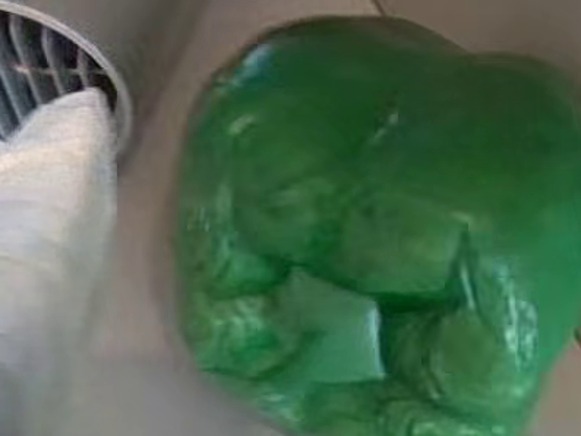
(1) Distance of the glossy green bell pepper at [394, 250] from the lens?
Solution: ~14.2 cm
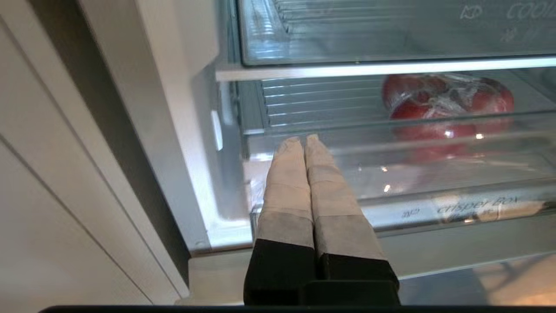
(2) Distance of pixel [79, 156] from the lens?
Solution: ~23.4 cm
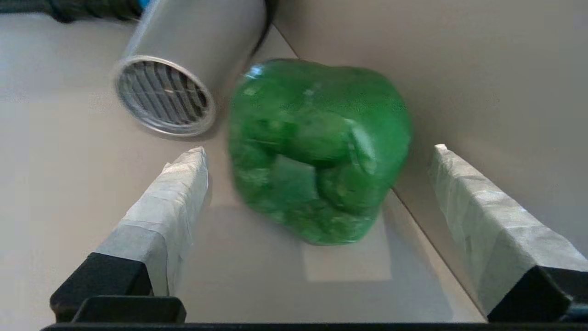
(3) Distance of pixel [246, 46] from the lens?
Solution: ~18.4 cm
